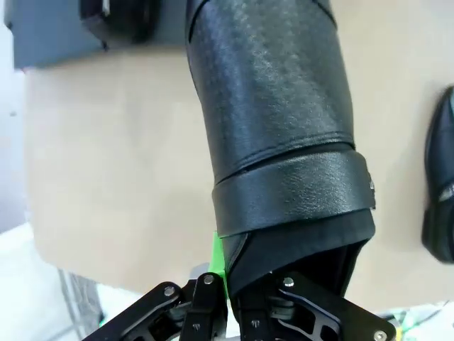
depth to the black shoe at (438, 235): 29 cm
